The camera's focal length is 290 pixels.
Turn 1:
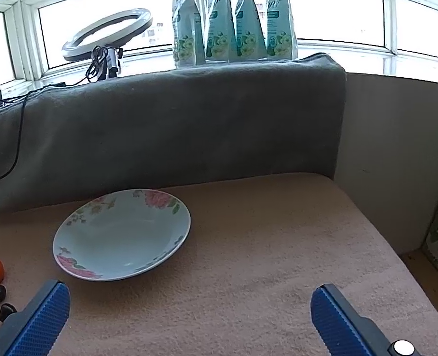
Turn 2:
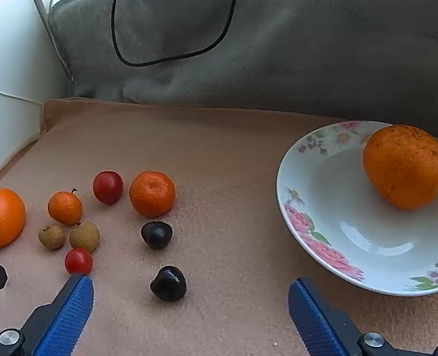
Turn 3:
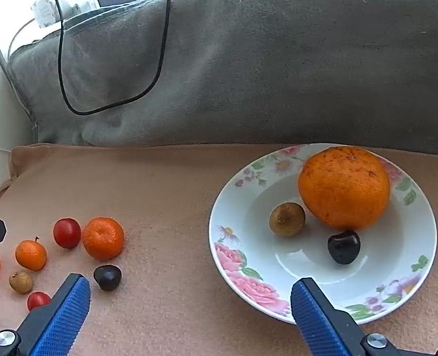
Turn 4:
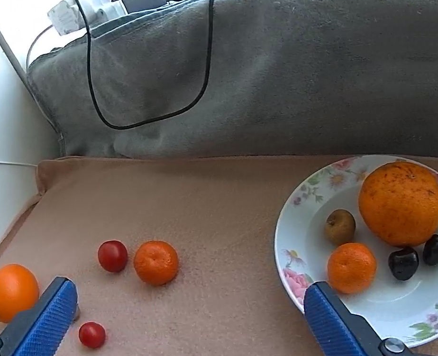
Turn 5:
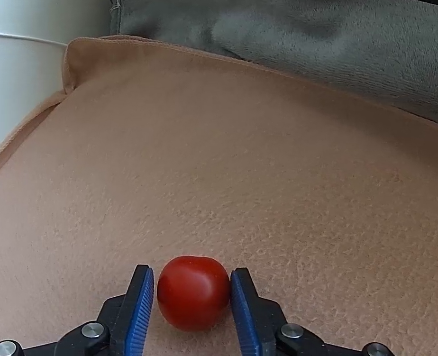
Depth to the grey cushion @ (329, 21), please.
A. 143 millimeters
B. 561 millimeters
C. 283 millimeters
A
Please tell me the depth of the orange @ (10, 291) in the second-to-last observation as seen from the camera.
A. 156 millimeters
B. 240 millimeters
B
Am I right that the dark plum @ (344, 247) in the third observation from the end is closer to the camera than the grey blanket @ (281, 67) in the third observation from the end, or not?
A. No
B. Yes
B
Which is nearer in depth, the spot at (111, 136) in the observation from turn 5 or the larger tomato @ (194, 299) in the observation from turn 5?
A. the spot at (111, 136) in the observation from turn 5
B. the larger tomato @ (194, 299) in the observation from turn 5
B
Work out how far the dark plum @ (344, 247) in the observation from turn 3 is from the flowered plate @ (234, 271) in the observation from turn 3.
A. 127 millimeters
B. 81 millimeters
B
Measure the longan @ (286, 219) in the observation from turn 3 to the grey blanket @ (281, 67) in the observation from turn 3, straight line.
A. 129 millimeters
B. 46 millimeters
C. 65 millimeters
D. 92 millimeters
A
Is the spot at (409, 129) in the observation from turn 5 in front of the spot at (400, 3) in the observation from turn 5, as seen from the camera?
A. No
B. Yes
A
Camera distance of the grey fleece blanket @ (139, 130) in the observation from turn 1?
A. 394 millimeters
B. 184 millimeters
A
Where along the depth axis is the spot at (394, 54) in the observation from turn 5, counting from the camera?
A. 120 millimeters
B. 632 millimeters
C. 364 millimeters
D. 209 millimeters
A
